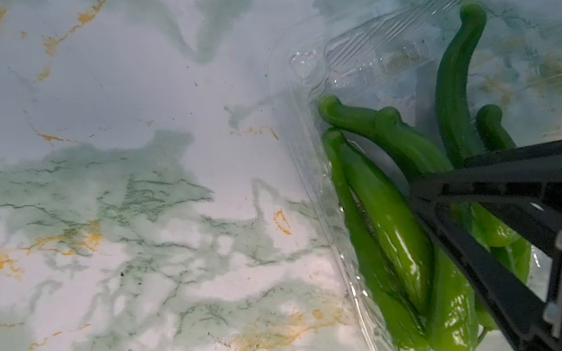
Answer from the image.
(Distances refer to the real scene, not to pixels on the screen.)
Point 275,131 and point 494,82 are 4.7 inches apart.
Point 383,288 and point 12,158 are 6.7 inches apart.
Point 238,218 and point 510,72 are 6.3 inches apart.
